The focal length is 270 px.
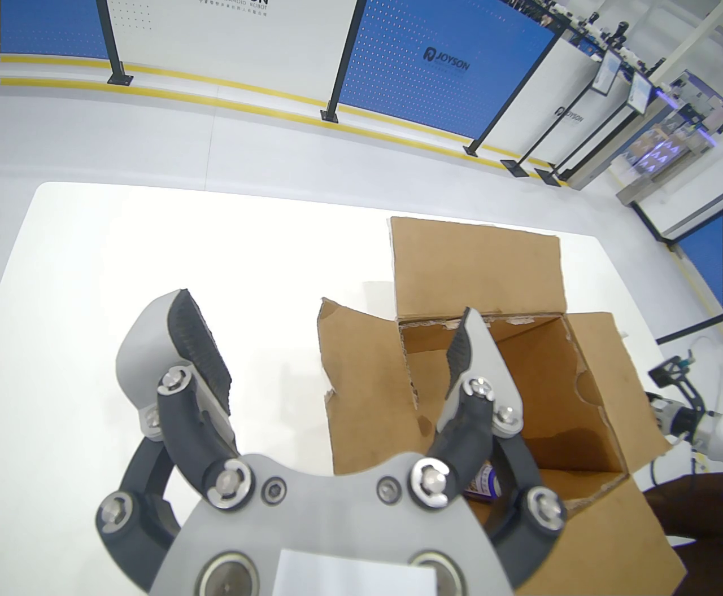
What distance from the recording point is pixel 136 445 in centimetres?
30.6

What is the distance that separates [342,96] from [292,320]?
7.606ft

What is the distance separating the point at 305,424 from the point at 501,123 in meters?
3.182

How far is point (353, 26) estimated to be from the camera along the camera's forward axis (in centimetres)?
165.8

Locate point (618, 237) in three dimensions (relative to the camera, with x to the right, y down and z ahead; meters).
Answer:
(3.212, -0.739, 2.932)

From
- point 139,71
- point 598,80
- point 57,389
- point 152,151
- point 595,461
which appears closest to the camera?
point 57,389

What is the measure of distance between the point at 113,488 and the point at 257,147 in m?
1.919

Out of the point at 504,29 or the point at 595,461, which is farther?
the point at 504,29

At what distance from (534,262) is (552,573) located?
1.197 ft

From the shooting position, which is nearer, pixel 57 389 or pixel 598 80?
pixel 57 389

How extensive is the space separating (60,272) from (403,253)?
0.472 metres

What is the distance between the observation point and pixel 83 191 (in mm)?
414

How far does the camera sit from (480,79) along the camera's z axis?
204.6cm

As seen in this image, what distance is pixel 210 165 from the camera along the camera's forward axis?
155.7cm

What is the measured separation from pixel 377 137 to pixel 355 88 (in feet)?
1.271

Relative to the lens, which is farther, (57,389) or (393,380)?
(57,389)

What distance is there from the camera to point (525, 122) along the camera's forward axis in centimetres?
244.2

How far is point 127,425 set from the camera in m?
0.310

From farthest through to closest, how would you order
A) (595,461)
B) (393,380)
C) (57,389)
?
(595,461), (57,389), (393,380)

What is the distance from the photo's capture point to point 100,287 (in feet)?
1.201

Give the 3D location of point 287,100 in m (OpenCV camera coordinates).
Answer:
(-0.424, -1.562, 2.049)

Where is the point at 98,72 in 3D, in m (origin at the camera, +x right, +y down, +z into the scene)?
(-1.632, -1.531, 1.603)

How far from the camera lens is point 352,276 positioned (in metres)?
0.508
